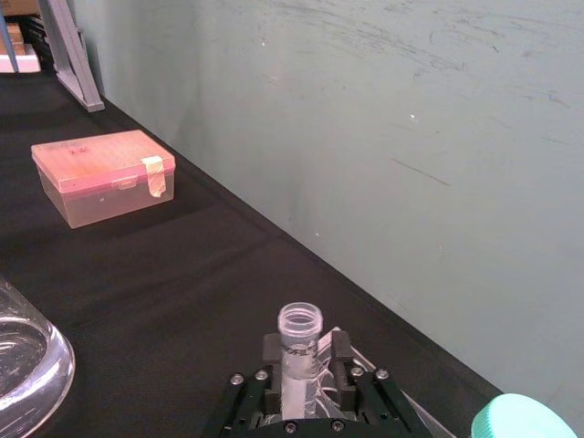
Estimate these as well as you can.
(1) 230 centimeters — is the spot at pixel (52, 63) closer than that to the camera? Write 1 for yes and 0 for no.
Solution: 1
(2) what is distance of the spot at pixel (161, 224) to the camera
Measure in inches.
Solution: 14.7 inches
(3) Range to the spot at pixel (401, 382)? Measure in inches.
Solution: 10.6 inches
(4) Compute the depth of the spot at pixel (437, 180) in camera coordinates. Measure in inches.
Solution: 24.4 inches
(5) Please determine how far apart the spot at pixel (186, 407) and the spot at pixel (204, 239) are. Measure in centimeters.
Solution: 16.8 centimeters
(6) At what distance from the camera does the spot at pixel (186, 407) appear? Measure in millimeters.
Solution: 236 millimeters
